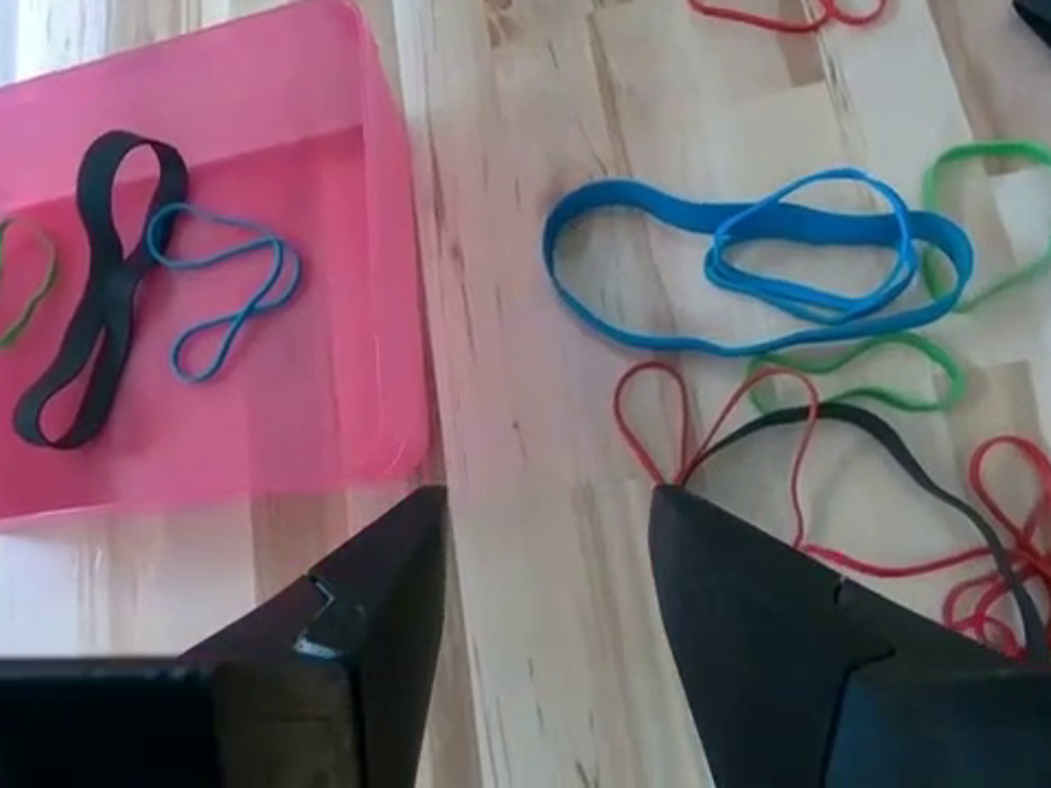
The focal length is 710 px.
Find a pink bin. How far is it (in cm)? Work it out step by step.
Position in the image: (261, 90)
Edges: (72, 71), (117, 509)
Apparent size = √((117 − 72)² + (509 − 71)²) = 440 px
True size ≈ 18.7 cm
Depth = focal length × true size ÷ apparent size = 710 × 18.7 ÷ 440 = 30.2 cm
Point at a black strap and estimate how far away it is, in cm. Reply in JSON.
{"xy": [101, 325], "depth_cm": 33.0}
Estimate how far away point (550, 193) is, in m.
0.301
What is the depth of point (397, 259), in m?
0.274
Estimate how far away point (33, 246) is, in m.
0.358
